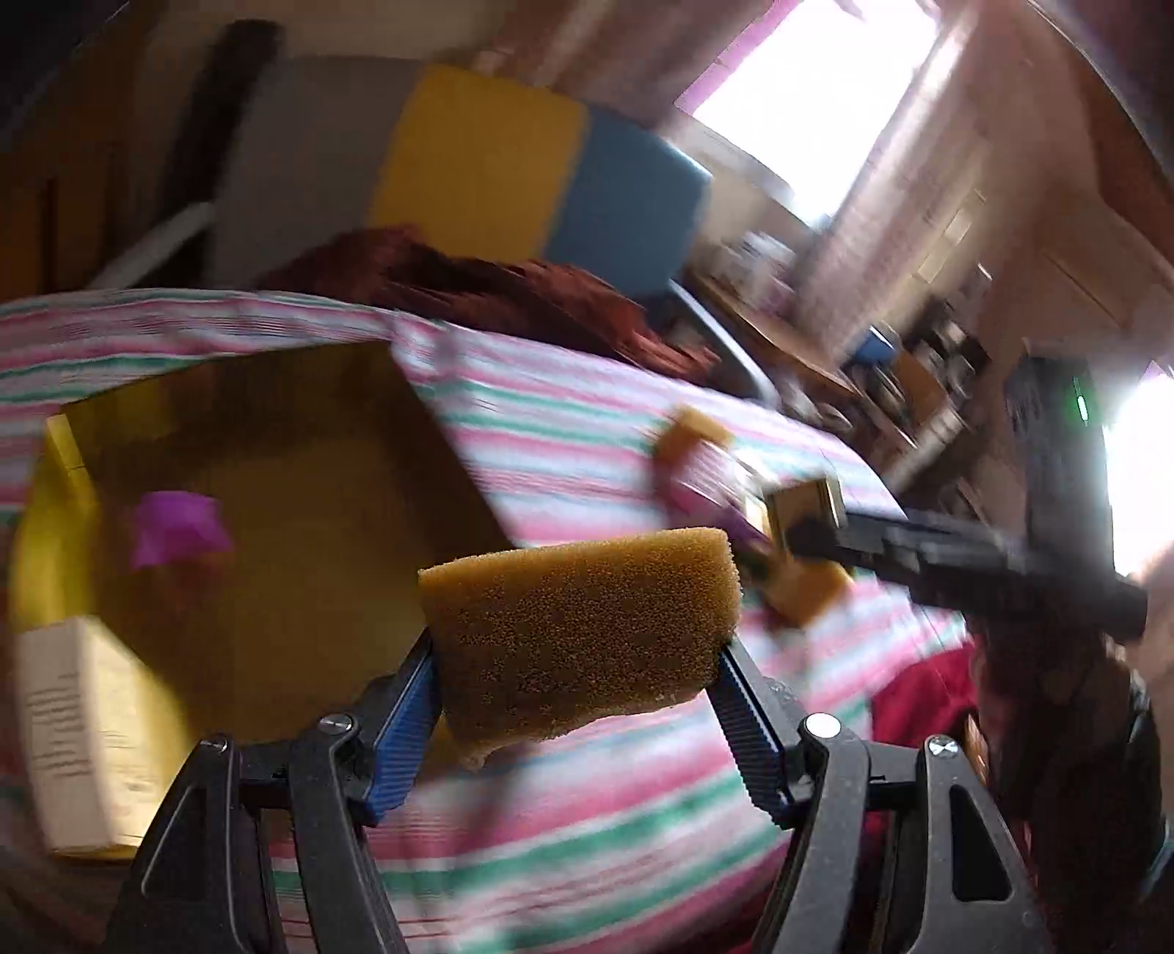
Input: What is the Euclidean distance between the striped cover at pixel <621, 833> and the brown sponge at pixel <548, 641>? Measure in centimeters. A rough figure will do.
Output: approx. 17 centimeters
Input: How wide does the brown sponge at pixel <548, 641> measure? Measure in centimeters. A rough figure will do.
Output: approx. 4 centimeters
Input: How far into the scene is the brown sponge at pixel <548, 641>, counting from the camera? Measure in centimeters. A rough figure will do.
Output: approx. 10 centimeters
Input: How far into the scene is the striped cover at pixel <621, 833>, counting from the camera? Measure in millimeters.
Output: approx. 194 millimeters
